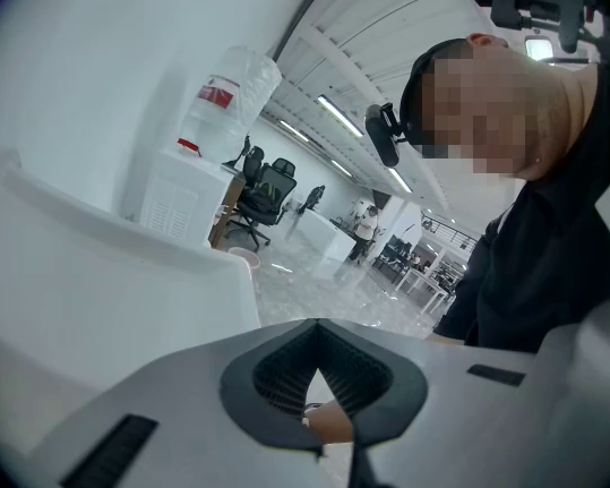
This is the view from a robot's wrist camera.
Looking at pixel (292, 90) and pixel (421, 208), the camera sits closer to pixel (292, 90).
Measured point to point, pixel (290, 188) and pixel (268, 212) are 0.5 m apart.
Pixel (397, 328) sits 2.3 m from the camera.
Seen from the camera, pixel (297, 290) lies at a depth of 1.9 m.
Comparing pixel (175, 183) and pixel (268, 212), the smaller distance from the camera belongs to pixel (175, 183).
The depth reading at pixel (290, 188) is 2.4 m.
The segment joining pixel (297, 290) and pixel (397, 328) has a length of 1.8 m.
